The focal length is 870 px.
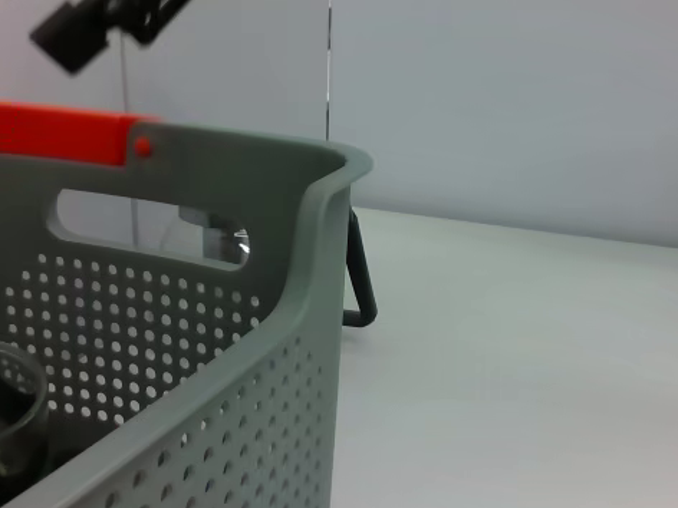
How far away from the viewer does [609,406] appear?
0.551 metres

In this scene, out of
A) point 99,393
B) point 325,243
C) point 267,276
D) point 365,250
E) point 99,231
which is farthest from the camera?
point 365,250

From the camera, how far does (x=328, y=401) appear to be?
0.339 m

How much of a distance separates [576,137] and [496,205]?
0.352ft

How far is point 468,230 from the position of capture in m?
0.895

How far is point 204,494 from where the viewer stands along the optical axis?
250mm

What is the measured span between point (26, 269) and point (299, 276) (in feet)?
0.695

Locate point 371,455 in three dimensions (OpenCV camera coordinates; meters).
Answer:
(0.018, 0.113, 0.488)

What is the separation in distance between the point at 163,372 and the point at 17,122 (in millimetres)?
138

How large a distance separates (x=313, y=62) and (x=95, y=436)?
577mm

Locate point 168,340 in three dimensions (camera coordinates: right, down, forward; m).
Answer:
(-0.082, 0.042, 0.421)

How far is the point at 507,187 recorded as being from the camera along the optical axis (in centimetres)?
91.5

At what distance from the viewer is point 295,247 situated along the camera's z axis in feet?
0.928

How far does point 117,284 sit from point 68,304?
32 mm

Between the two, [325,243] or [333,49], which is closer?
[325,243]

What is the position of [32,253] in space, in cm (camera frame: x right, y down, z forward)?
(-15.2, 0.0, 43.4)

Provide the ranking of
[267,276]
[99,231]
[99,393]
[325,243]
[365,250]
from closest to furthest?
[325,243], [267,276], [99,393], [99,231], [365,250]

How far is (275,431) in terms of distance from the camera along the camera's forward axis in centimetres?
29.1

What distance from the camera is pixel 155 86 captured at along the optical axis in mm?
636

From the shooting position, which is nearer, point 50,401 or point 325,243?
point 325,243

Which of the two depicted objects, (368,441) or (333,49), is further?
(333,49)

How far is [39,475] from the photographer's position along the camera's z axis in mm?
369
